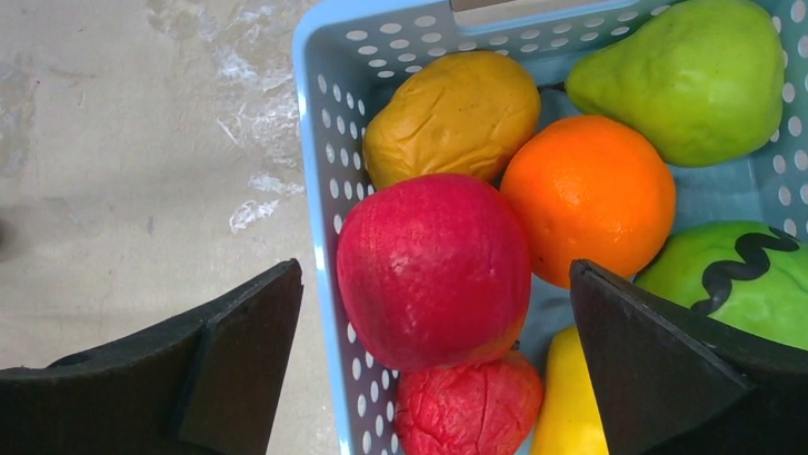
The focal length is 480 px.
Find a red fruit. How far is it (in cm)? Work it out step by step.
Pixel: (434, 257)
Edge pixels: (338, 282), (528, 259)
Size in pixels = √((528 - 338)² + (282 - 259)²) = 191 px
Physical size ≈ 6.9 cm
Distance from the camera = focal length · physical size / size in pixels = 480 · 6.9 / 191 = 17.3 cm
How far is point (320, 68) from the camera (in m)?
0.203
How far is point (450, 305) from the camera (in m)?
0.159
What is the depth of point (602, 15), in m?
0.215
